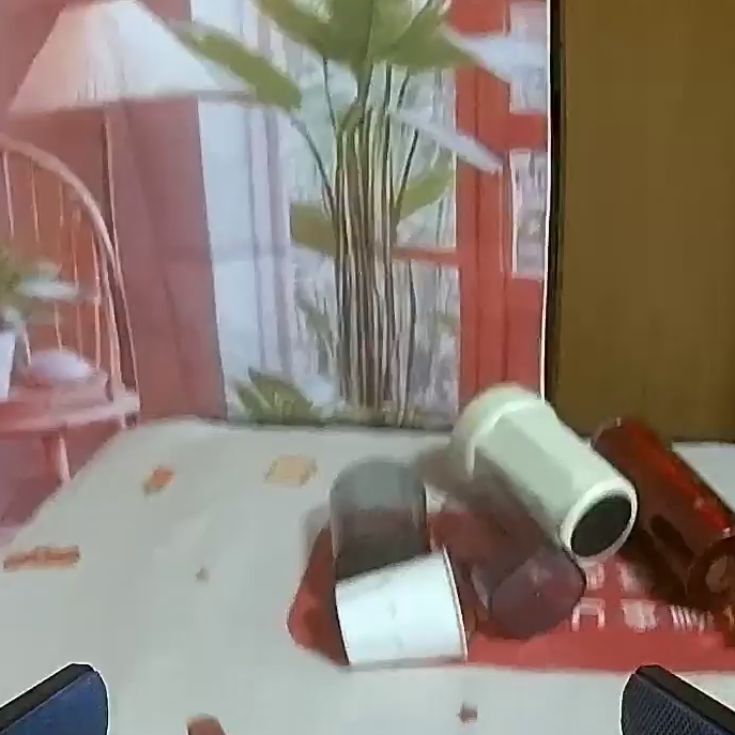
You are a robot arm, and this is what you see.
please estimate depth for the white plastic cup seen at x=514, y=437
56 centimetres
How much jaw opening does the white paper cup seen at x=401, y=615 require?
7 centimetres
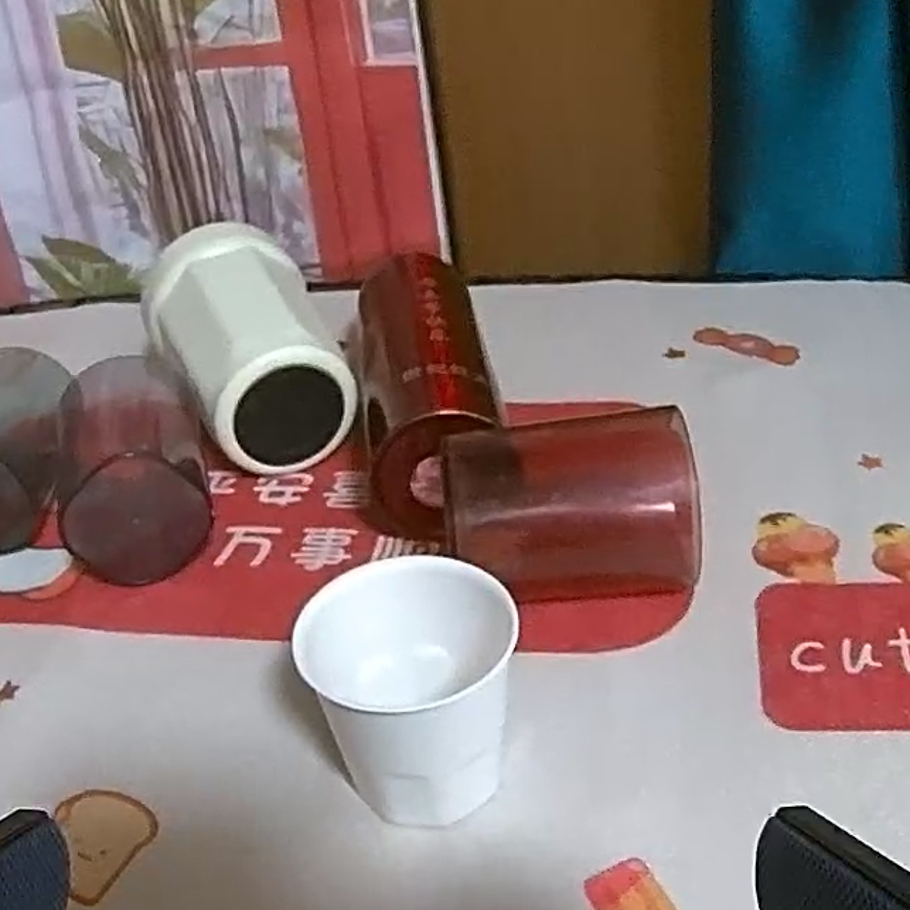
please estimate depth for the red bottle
43 centimetres
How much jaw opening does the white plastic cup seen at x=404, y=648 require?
6 centimetres
